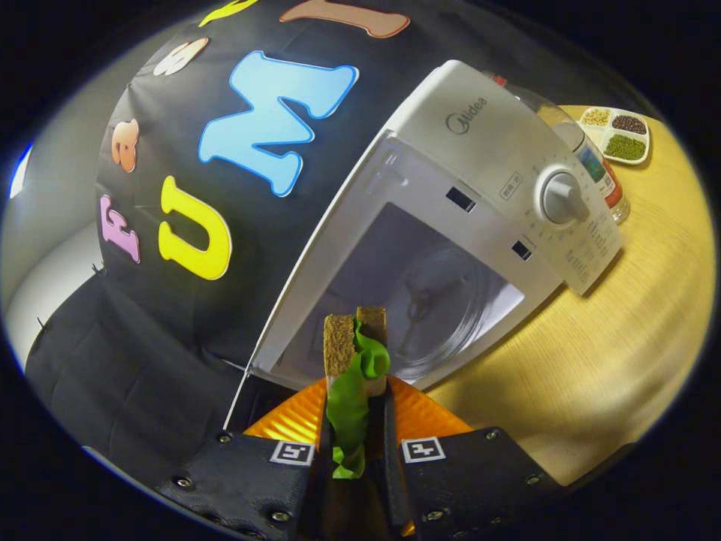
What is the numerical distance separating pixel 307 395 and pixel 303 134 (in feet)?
1.573

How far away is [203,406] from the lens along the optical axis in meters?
0.639

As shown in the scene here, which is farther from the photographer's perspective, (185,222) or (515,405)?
(185,222)

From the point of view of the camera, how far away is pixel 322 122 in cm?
37.8

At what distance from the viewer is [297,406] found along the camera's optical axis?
93 mm

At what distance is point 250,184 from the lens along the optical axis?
18.65 inches

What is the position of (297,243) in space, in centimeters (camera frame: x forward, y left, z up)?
(54.8, 14.3, 7.3)

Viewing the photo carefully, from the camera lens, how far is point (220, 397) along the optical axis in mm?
715

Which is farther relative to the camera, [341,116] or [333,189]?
[333,189]

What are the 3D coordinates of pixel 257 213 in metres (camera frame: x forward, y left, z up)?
(0.515, 0.235, 0.150)

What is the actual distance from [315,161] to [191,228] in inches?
16.22

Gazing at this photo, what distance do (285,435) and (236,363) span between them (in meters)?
1.011

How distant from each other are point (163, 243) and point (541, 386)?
3.134 feet

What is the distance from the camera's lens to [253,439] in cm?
5.8

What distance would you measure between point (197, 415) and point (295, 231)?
0.841m

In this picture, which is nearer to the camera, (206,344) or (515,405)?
(515,405)

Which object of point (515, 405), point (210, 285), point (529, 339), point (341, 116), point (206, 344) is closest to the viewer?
point (515, 405)

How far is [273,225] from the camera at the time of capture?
0.529m

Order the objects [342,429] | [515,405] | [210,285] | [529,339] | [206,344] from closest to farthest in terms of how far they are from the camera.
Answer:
[342,429] → [515,405] → [529,339] → [210,285] → [206,344]

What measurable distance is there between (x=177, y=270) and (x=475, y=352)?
0.852 m

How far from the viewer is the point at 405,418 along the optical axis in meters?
0.083

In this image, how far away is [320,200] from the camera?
1.588 ft

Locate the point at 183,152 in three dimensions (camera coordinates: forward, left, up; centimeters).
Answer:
(43.8, 45.3, 35.8)
